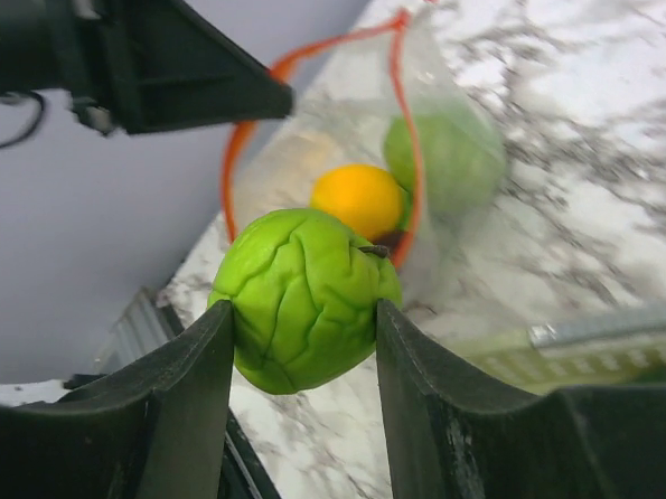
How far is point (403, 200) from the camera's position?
0.363 metres

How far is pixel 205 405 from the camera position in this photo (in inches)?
3.74

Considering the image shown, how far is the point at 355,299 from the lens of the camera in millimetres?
139

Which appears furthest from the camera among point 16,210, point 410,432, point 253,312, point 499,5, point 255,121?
point 16,210

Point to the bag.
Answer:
[435, 93]

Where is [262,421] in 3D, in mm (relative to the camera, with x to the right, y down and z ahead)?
(-73, 177, 450)

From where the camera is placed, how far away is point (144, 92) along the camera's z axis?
20.8cm

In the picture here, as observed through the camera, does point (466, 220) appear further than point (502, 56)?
No

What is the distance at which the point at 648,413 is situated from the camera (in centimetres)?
3.2

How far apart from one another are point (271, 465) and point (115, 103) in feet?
1.166

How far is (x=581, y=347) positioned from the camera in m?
0.232

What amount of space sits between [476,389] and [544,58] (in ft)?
1.466

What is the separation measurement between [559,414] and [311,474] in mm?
403

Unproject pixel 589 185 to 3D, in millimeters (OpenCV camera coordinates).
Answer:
(203, -51, 349)

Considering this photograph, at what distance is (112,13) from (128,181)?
18.95 inches

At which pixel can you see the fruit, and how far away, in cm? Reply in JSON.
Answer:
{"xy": [302, 298], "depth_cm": 13.5}

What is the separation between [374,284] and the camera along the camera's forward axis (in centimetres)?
14.6

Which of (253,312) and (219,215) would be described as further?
(219,215)

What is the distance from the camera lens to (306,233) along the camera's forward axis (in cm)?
14.4
